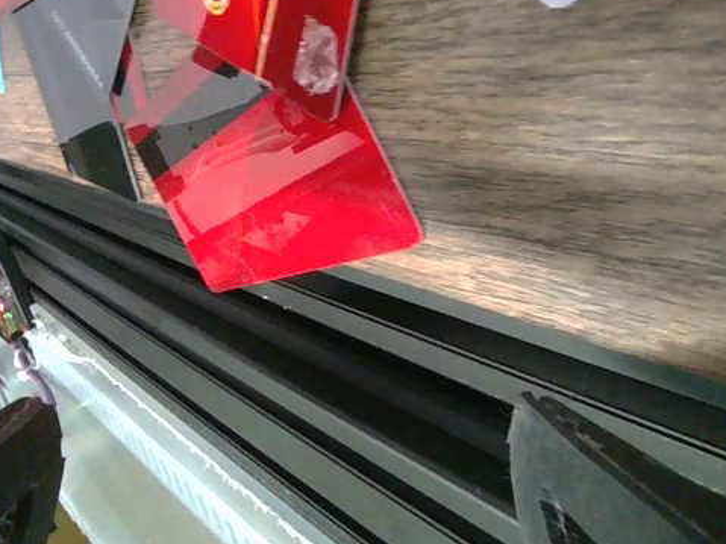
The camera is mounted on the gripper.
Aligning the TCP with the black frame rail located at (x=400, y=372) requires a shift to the right.
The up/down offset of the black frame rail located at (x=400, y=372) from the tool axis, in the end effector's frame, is 28mm down.
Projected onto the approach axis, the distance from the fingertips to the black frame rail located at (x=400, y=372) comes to 50mm.
